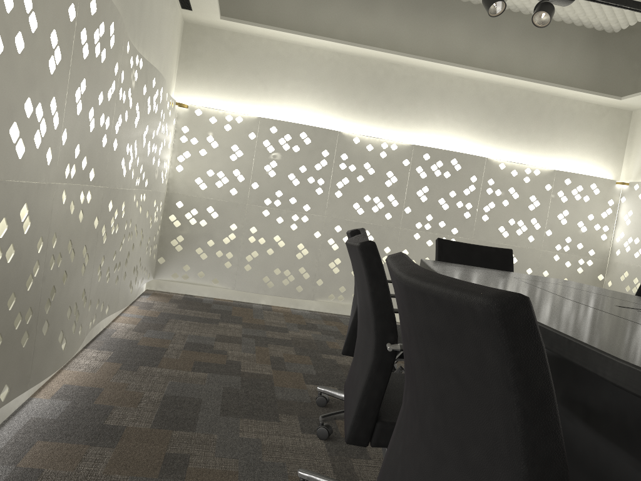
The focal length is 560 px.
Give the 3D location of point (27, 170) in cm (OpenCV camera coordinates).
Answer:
(-75, -18, 142)

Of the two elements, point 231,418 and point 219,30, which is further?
point 219,30

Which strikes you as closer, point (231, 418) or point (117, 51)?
point (231, 418)

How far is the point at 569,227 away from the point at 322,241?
2029mm

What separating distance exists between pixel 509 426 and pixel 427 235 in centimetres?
389

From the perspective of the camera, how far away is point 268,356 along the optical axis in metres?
2.93

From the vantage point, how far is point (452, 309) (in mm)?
593

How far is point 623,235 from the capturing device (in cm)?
454

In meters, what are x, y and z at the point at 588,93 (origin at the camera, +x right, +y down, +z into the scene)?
(2.09, -1.15, 4.33)

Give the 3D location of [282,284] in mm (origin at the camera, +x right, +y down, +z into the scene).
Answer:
(-292, 334, 4204)

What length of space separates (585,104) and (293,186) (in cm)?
253

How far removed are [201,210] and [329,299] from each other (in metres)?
1.22

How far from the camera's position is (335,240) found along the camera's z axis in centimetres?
424

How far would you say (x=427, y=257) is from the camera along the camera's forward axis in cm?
437

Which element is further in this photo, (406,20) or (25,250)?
(406,20)

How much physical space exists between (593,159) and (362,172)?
6.57 ft

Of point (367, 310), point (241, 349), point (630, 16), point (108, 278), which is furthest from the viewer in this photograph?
point (630, 16)

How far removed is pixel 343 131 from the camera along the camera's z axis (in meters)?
4.34

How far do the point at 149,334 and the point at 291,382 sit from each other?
0.91 metres

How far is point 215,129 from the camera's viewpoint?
4078 millimetres

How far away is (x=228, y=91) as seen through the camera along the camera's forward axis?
4.20 m

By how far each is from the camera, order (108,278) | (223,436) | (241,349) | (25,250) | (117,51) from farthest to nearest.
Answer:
(241,349)
(108,278)
(117,51)
(223,436)
(25,250)

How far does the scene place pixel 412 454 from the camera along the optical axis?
0.78m
